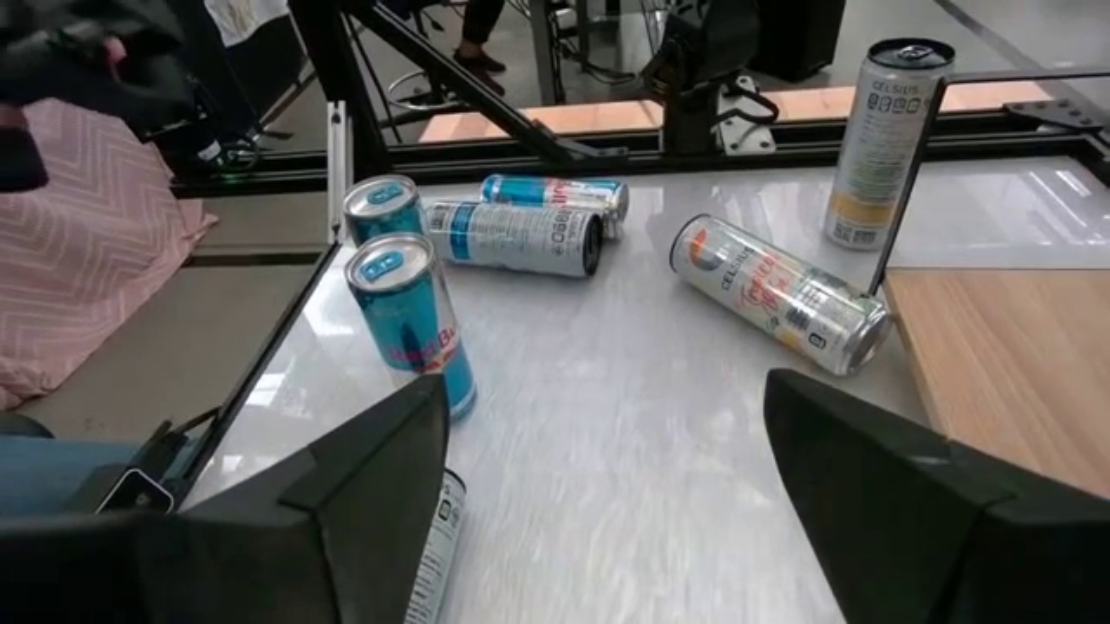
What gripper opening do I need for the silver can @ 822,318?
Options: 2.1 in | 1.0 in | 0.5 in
2.1 in
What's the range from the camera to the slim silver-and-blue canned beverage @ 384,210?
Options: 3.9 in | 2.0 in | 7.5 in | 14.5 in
14.5 in
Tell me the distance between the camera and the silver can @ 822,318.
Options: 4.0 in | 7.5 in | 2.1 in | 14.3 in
14.3 in
